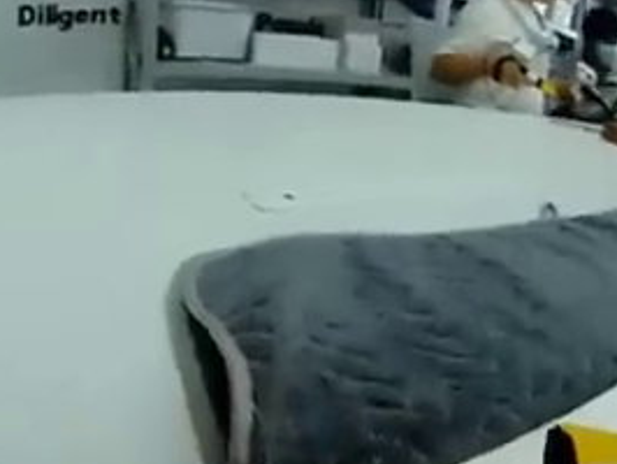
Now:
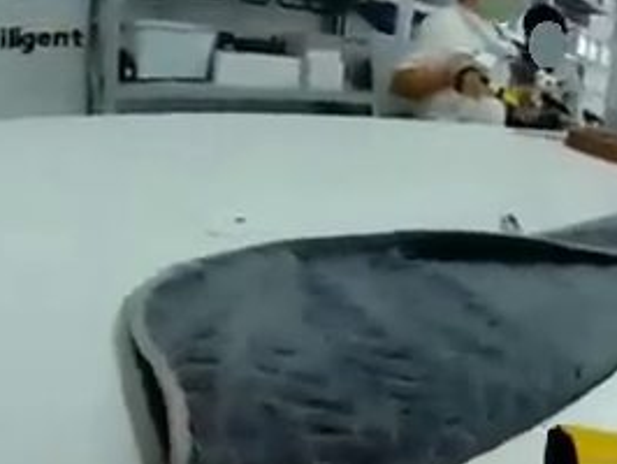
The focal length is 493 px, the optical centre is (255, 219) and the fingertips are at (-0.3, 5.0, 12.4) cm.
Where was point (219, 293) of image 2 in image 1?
[272, 264]
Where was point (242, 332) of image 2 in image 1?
[296, 304]
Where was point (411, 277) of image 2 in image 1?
[459, 258]
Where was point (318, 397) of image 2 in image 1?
[372, 372]
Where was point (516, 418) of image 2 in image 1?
[559, 400]
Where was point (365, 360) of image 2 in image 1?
[415, 337]
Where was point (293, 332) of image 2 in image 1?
[345, 307]
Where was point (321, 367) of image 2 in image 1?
[373, 342]
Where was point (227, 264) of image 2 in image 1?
[280, 237]
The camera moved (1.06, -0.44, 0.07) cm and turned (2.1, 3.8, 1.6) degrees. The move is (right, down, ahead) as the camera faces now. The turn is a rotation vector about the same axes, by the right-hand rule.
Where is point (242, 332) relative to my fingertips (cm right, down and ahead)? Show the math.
Match in image 1: (296, 304)
Lens distortion: small
With the camera's turn undone = (296, 304) rotated by (-2.1, -3.8, -1.6) degrees = (266, 322)
Disparity in x = 266 - 242 = 24 px
Pixels from centre = 266 - 255 = 11 px
Depth = (focal length * move right - pixels from centre * move ahead) / disparity = (493 * 1.06 - 11 * 0.07) / 24 = (522.58 - 0.77) / 24 = 521.81 / 24 = 21.7 cm
Right of the camera = (x - centre x) * depth / focal length = (242 - 255) * 21.7 / 493 = -0.6 cm
Down from the camera = (y - centre y) * depth / focal length = (332 - 219) * 21.7 / 493 = 5.0 cm
From the fingertips = (right, down, depth) - fingertips = (-0.6, 5.0, 21.7) - (-0.3, 5.0, 12.4) = (-0.3, 0.0, 9.3) cm
Would closing now pinch that exact spot? no
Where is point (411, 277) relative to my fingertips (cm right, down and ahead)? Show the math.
Match in image 1: (459, 258)
Lens distortion: too large to triangulate
Estimated depth ~ 30.1 cm
Right of the camera ~ 9.9 cm
Down from the camera ~ 3.7 cm
From the fingertips = (right, down, depth) - fingertips = (9.9, 3.7, 30.1) - (-0.3, 5.0, 12.4) = (10.2, -1.3, 17.7) cm
Would closing now pinch that exact spot? no
